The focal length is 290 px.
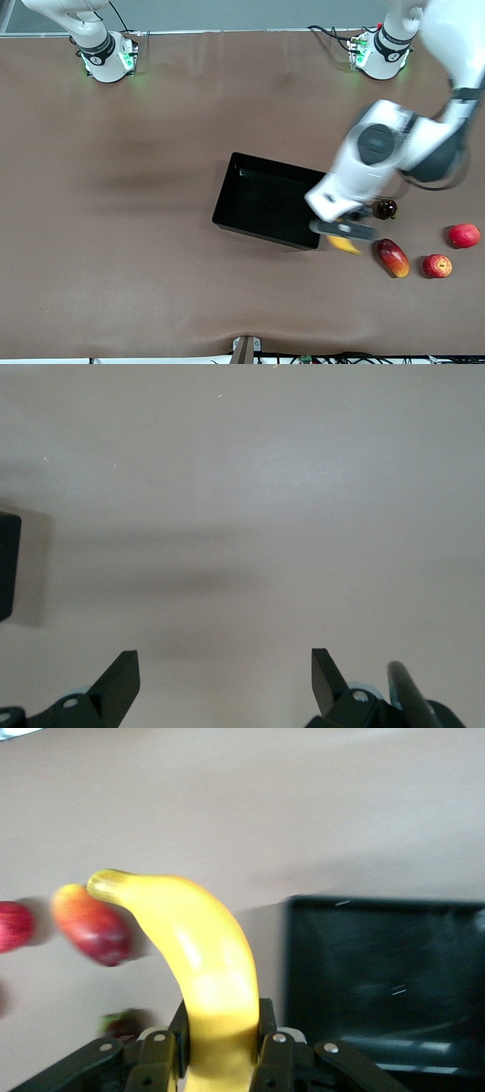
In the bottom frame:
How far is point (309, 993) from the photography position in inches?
15.32

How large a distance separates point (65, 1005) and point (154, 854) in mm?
253

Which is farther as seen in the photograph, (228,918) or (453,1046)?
(453,1046)

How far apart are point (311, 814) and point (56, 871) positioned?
1.162 feet

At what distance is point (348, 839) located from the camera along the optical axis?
36.9 centimetres

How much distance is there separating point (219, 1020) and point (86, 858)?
36.1 cm

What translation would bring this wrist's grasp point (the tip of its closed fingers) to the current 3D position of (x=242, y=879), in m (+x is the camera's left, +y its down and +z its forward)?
(-0.007, -0.106, 0.220)

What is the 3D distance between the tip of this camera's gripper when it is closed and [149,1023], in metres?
0.293

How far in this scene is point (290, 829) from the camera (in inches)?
14.70

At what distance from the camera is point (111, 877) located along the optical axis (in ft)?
0.477

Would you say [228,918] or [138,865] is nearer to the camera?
[228,918]

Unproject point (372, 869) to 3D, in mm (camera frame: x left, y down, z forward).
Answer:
(-162, -54, 370)

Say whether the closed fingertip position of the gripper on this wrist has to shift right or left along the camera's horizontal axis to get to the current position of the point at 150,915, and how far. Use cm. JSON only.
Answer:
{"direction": "left", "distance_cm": 3.3}

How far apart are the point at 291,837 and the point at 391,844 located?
0.406 feet

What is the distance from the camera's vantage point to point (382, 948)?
1.233 ft

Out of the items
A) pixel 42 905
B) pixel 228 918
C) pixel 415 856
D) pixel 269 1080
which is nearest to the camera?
pixel 269 1080

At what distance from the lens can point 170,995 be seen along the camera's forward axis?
0.407 metres

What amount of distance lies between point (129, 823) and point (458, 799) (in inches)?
16.35

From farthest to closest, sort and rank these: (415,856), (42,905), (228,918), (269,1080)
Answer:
(42,905) > (415,856) > (228,918) > (269,1080)

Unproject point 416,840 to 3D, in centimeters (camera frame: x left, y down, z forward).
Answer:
(-21.3, -9.1, 36.2)

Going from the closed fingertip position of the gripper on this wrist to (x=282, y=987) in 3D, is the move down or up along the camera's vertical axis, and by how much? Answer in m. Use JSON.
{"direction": "down", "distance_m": 0.037}

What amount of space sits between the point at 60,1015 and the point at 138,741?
39.6cm

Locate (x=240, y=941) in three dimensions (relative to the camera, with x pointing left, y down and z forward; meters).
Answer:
(0.002, 0.013, 0.132)

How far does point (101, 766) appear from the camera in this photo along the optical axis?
1.266 ft

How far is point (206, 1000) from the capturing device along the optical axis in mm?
127

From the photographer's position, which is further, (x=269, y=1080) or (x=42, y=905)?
(x=42, y=905)

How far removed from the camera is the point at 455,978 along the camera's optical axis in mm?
372
